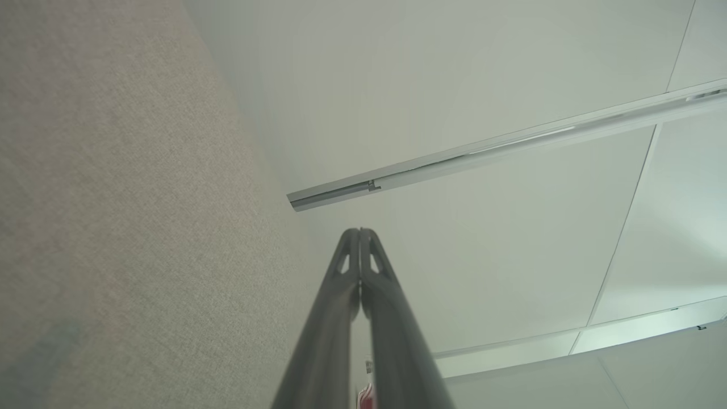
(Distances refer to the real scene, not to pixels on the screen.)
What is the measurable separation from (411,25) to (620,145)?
65.3cm

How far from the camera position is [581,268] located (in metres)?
1.020

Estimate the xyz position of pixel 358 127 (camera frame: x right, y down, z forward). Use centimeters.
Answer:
(-0.7, -21.5, 66.8)

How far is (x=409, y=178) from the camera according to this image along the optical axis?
2.526ft

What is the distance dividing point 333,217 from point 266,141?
282 millimetres

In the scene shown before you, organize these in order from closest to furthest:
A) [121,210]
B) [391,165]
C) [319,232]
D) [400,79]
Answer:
[121,210] → [400,79] → [391,165] → [319,232]

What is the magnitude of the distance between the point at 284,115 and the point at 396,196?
36.4 centimetres

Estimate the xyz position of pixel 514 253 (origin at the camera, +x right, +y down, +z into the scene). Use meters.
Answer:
(0.530, 0.125, 0.962)

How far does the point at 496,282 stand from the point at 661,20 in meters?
0.847

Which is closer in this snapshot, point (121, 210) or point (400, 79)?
point (121, 210)

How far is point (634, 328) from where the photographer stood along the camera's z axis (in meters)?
1.243

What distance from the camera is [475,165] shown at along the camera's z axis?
0.755 m

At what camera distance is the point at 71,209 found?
0.133 meters

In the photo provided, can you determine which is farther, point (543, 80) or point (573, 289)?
point (573, 289)

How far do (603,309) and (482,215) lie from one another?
853mm

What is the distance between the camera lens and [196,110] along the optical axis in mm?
256

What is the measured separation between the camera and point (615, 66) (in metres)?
0.604

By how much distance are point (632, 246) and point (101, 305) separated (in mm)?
1366

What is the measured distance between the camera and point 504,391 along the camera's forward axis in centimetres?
121.7

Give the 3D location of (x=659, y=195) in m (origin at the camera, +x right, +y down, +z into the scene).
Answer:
(0.922, -0.067, 0.819)

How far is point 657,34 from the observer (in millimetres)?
554

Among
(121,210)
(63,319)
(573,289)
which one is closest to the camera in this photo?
(63,319)
